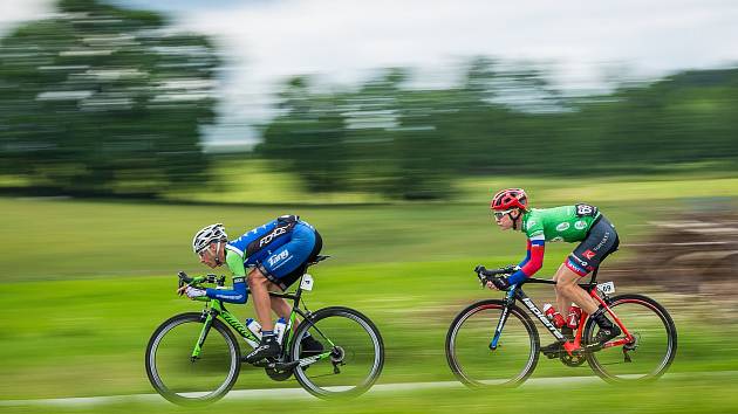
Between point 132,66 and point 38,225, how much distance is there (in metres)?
21.1

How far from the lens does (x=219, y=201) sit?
49.2 metres

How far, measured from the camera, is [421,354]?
39.2 ft

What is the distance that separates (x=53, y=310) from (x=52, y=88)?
41.9 metres

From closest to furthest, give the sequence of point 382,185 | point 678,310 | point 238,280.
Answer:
point 238,280
point 678,310
point 382,185

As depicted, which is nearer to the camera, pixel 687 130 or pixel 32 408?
pixel 32 408

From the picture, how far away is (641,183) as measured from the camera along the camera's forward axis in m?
56.2

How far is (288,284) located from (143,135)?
4769cm

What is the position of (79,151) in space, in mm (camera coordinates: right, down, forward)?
(-14625, -2807, 53719)

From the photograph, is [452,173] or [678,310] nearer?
[678,310]

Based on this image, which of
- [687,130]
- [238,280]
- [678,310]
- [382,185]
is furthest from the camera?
[687,130]

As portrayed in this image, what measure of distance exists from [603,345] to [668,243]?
6.63 metres

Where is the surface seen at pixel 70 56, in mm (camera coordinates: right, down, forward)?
(-15992, -8075, 57125)

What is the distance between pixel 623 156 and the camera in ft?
209

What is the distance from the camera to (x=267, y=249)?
880cm

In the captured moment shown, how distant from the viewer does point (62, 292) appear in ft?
62.7

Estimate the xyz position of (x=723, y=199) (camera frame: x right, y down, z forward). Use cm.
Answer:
(681, -15, 2047)

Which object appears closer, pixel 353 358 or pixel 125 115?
pixel 353 358

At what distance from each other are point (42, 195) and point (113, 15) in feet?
42.3

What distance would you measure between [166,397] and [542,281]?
3.29m

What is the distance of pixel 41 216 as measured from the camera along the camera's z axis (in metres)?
41.2

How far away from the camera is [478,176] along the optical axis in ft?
196

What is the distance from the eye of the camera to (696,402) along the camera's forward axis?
304 inches
